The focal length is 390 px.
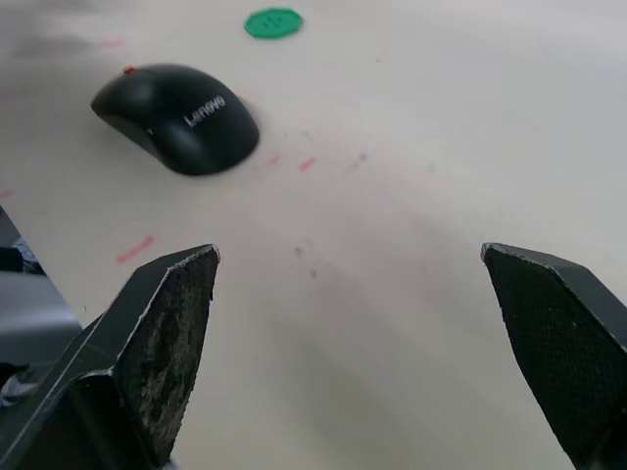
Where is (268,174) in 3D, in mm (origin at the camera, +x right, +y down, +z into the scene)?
(-26, -33, 220)

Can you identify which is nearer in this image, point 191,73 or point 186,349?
point 186,349

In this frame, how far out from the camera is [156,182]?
0.736ft

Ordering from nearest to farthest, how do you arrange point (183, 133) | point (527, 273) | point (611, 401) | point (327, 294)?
point (611, 401) < point (527, 273) < point (327, 294) < point (183, 133)

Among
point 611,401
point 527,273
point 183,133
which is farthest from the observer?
point 183,133

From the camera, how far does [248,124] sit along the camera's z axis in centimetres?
23.2

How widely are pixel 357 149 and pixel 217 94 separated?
0.288 ft

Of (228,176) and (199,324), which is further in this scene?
(228,176)

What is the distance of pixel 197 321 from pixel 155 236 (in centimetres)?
12.9

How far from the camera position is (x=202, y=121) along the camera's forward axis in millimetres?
212

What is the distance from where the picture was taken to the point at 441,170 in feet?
0.687

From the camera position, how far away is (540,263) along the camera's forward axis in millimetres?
76

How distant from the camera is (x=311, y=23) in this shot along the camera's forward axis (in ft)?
1.074

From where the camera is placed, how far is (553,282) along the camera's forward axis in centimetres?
7.2

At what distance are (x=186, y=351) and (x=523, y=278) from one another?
2.85 inches

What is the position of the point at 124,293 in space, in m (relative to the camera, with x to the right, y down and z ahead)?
(-0.033, 0.011, 0.067)

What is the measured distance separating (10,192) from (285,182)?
165mm

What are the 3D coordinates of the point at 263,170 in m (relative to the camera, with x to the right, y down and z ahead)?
(-0.030, -0.035, 0.222)

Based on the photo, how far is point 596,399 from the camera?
6.1cm

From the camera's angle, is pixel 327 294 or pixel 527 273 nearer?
pixel 527 273

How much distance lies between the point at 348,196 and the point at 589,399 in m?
0.152

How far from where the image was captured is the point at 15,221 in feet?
0.689
